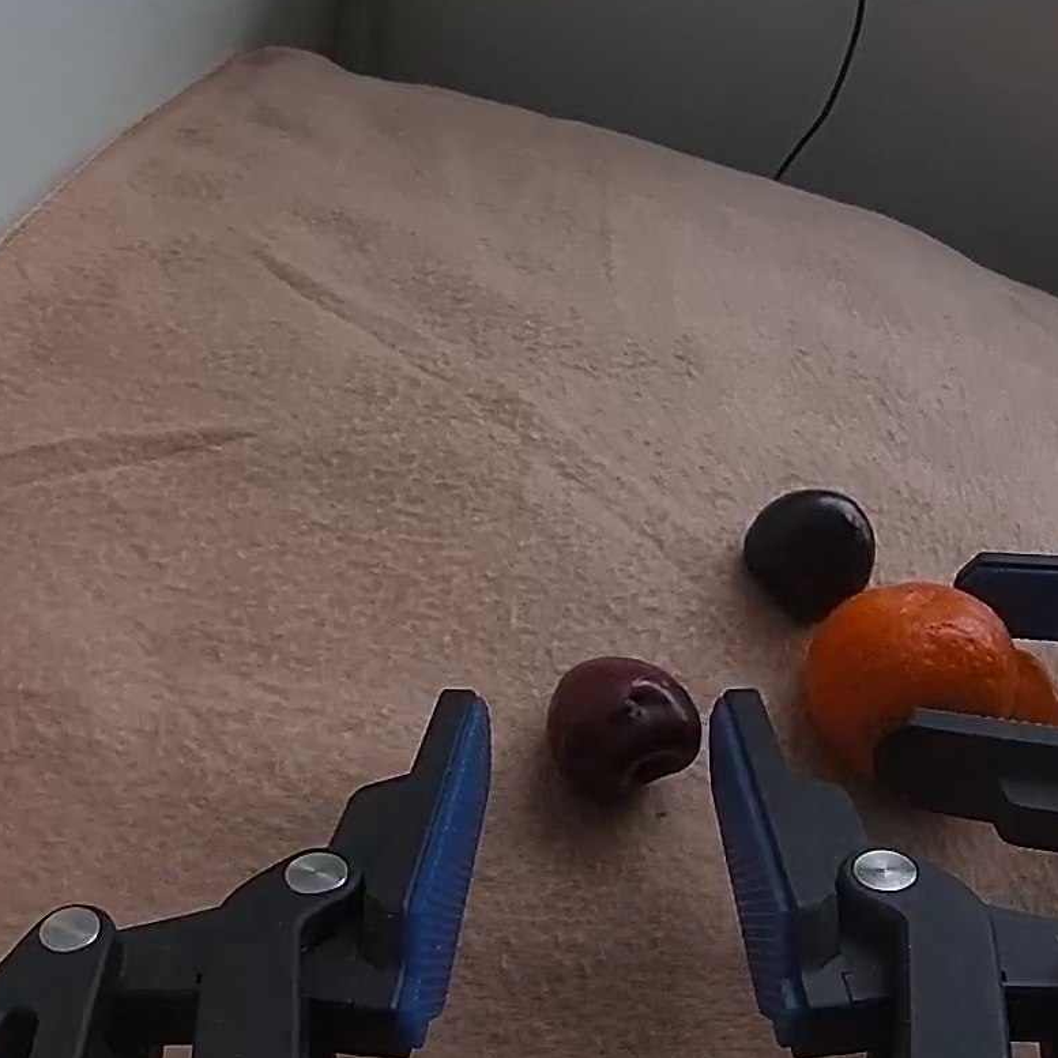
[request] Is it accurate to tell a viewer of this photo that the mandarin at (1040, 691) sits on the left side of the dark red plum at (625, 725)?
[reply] no
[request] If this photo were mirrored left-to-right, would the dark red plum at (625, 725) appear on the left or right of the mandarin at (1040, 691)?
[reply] right
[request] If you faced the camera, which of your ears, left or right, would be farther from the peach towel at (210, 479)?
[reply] left
